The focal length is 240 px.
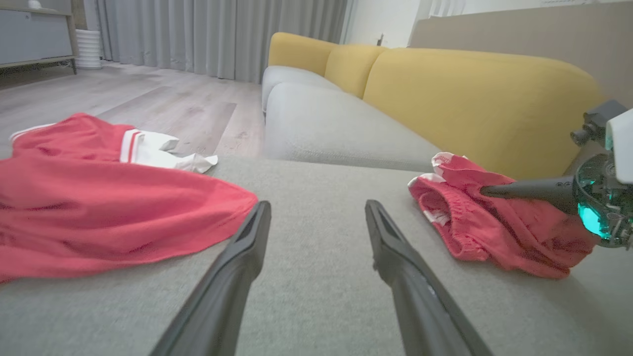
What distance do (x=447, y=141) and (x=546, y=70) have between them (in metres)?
0.316

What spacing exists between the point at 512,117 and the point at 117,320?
2.883 feet

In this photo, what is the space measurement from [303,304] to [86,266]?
155 millimetres

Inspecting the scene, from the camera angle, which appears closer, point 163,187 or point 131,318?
point 131,318

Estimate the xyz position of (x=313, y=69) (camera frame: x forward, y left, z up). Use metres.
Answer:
(2.596, 0.032, 1.287)

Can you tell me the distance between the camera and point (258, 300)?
17.8 cm

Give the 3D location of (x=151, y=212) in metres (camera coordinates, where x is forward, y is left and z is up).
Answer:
(0.193, 0.134, -0.019)

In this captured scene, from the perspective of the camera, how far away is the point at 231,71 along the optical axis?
3254 millimetres

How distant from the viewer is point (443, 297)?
6.3 centimetres

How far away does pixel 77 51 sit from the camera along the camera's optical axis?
6.777 ft

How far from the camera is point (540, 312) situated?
21.8 cm

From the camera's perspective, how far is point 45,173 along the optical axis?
0.164 metres

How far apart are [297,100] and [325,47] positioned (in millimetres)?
1894

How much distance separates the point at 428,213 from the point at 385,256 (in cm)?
24.8

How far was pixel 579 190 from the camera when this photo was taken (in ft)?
0.693

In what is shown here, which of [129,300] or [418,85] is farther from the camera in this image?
[418,85]

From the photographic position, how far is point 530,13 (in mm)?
894

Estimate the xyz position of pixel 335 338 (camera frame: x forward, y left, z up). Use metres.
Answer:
(0.166, -0.013, -0.104)

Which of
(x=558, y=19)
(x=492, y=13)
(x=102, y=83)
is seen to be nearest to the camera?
(x=558, y=19)

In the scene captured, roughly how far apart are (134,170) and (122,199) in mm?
30

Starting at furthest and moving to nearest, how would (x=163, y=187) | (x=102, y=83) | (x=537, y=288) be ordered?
1. (x=102, y=83)
2. (x=537, y=288)
3. (x=163, y=187)

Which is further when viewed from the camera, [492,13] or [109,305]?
[492,13]

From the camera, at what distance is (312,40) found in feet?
8.293
